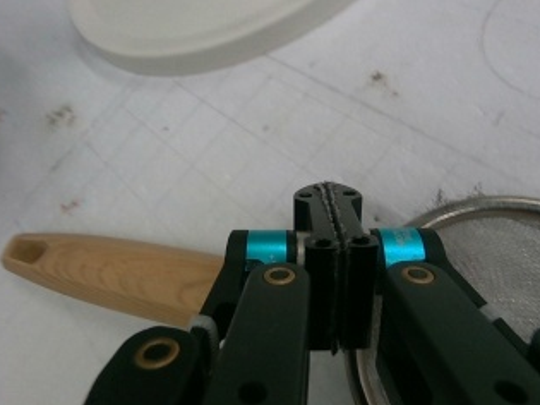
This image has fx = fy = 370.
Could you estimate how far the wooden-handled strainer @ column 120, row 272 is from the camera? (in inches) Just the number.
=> 5
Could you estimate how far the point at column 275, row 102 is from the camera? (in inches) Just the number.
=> 6
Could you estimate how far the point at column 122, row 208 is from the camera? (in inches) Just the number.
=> 6
